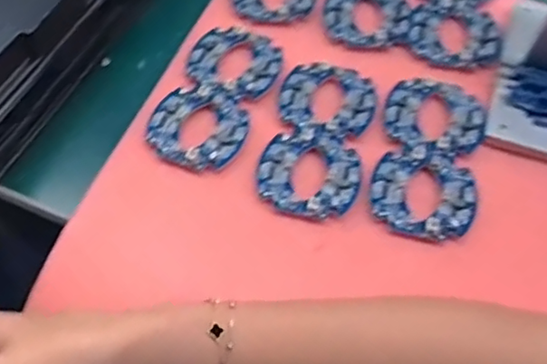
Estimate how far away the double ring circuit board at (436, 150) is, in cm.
40.9
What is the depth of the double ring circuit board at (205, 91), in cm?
43.9
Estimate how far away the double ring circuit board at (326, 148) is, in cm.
41.9
